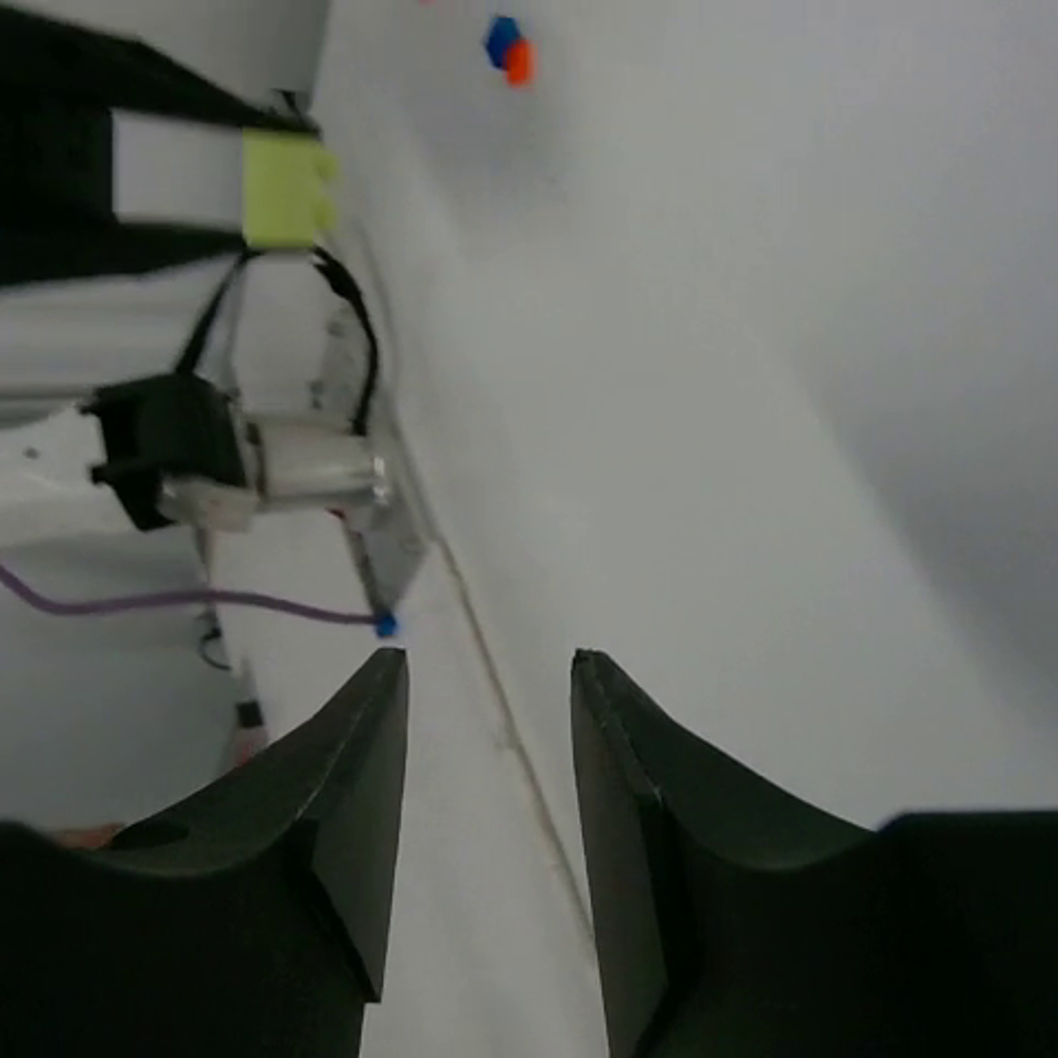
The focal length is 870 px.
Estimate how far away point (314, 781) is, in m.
0.089
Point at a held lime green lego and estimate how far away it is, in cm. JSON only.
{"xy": [287, 190], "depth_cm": 27.5}
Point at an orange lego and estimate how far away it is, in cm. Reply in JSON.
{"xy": [521, 69], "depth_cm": 38.2}
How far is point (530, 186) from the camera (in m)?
0.390
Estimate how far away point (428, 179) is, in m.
0.478
